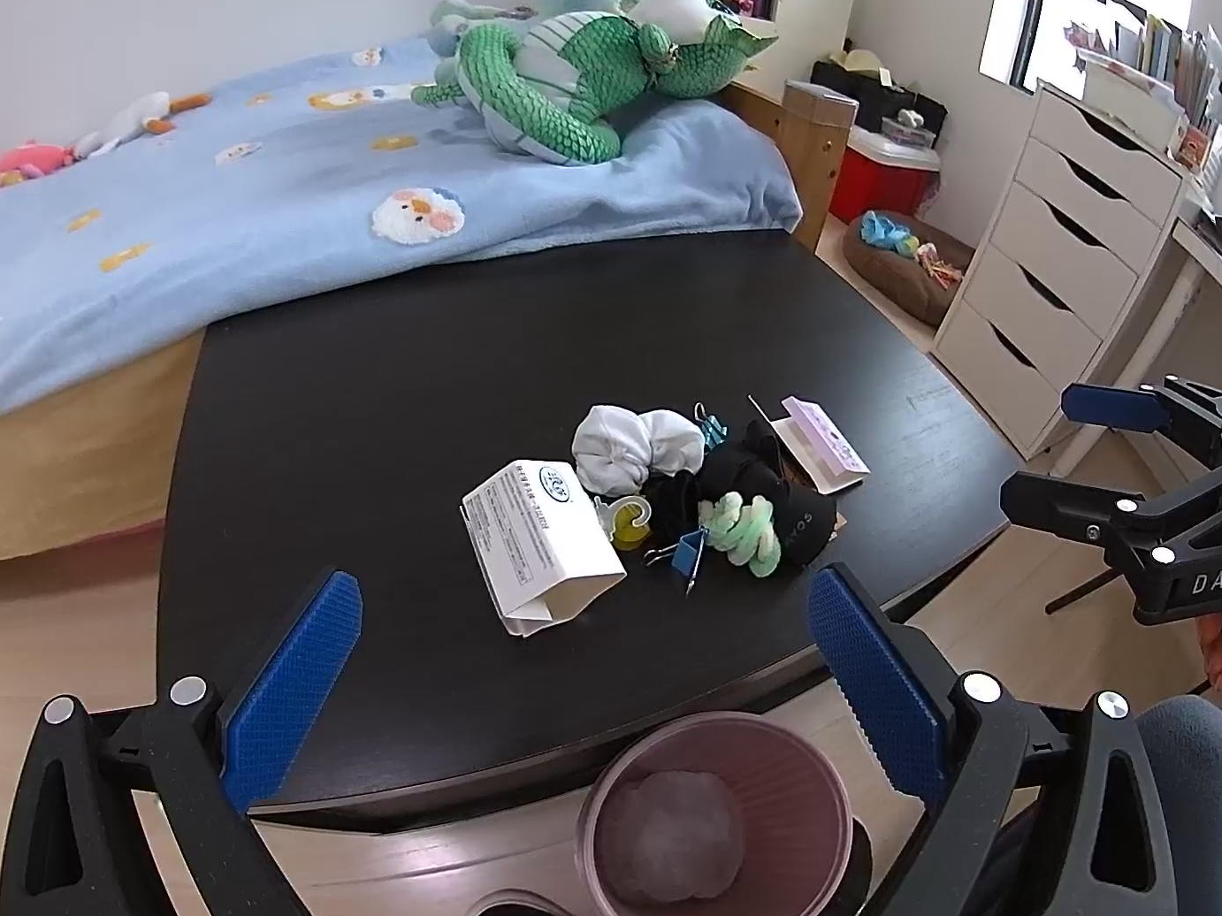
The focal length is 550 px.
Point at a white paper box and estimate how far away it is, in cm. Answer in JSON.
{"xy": [546, 556], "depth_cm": 21.6}
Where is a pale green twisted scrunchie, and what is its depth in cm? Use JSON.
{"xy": [744, 532], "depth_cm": 25.4}
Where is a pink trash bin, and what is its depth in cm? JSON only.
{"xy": [788, 791], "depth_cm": 37.5}
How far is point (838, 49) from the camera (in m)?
1.354
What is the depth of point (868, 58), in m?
1.279
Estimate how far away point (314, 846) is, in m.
0.406
